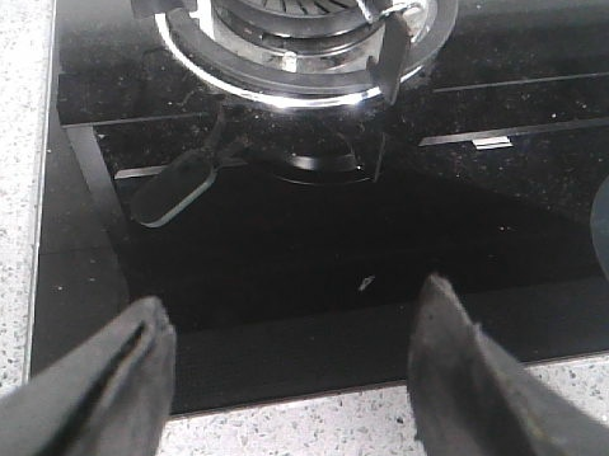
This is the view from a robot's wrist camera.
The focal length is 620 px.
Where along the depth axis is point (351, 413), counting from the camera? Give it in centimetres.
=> 25.8
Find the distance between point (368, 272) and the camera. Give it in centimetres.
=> 28.8
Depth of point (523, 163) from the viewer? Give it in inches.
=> 12.8
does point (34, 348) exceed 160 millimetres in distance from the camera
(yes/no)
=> yes
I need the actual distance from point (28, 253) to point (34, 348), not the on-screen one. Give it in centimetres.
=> 4.8
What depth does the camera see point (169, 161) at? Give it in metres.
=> 0.316
